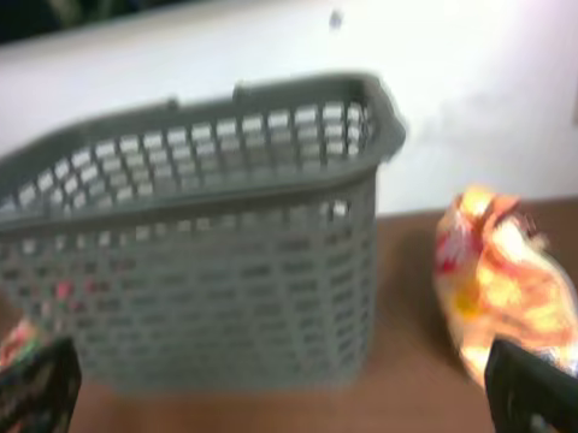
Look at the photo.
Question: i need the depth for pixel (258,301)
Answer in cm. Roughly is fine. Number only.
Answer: 34

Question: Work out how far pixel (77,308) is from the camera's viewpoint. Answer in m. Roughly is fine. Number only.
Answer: 0.37

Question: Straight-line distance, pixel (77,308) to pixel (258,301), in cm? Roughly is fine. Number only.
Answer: 17

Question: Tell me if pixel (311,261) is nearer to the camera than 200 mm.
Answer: nope

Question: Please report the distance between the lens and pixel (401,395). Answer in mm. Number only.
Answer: 408

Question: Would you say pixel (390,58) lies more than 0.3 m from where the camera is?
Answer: yep

